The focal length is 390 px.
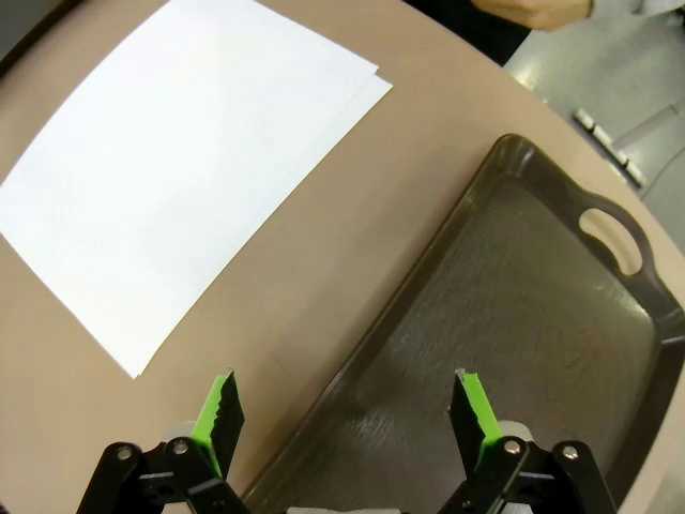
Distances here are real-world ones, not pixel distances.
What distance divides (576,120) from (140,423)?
6.117ft

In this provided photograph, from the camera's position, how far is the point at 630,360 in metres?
0.28

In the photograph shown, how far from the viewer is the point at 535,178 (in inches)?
11.04

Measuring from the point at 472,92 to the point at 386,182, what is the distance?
0.13 metres

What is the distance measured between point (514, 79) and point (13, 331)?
48.6cm

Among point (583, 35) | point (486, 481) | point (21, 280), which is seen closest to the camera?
point (486, 481)

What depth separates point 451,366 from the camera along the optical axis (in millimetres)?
253

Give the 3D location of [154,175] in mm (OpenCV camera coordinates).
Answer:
(-137, -68, 252)

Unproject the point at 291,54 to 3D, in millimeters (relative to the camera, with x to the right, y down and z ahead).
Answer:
(-44, -178, 285)

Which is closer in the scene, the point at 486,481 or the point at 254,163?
the point at 486,481

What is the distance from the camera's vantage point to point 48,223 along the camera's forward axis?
0.23 metres

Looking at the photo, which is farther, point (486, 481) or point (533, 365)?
point (533, 365)

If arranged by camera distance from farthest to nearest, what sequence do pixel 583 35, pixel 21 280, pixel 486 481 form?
1. pixel 583 35
2. pixel 21 280
3. pixel 486 481

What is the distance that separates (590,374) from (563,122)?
23.5 cm

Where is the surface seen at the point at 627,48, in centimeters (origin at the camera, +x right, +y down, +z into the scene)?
(178.1, -137.9, 165.6)

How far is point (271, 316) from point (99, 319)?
0.406ft

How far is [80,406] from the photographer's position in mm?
215

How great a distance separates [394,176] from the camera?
0.28 meters

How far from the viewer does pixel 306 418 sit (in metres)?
0.22

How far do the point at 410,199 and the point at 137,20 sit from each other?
12.00 inches

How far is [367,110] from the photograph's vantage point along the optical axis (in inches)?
11.19

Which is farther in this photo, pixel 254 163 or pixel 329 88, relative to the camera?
pixel 329 88

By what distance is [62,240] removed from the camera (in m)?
0.23
